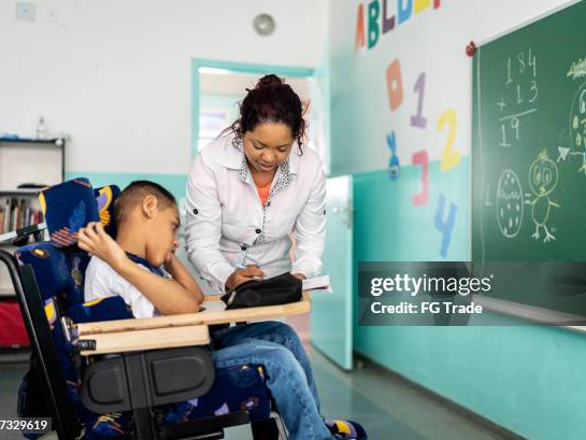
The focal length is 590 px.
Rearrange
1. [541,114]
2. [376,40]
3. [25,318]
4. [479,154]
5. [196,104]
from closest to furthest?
[25,318] → [541,114] → [479,154] → [376,40] → [196,104]

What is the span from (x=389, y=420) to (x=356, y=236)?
1575 millimetres

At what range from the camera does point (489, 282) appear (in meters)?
2.65

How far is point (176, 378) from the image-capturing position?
52.9 inches

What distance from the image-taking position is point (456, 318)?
2916mm

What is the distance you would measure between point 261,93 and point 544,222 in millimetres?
1252

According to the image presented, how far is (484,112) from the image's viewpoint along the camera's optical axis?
2.67 m

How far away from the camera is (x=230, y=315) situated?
136 centimetres

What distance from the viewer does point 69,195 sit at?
4.80 ft

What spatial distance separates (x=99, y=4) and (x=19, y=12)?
0.55m

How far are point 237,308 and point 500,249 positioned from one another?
4.95 ft

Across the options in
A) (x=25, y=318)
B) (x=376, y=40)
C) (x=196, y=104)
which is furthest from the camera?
(x=196, y=104)

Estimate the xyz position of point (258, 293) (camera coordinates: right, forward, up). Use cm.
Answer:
(-8, 146, -18)

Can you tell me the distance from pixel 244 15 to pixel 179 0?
52 centimetres

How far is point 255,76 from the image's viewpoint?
7.47 metres

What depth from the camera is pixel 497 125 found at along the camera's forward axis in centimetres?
258

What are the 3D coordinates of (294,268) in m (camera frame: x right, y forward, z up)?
(0.00, 2.03, -0.17)

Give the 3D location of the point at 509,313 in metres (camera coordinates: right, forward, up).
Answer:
(0.90, 2.45, -0.39)

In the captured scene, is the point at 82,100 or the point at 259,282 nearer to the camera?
the point at 259,282

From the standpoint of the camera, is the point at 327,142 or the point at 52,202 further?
the point at 327,142

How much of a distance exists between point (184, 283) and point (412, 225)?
1951 millimetres

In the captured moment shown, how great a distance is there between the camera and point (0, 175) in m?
4.29

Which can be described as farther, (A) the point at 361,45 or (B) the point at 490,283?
(A) the point at 361,45
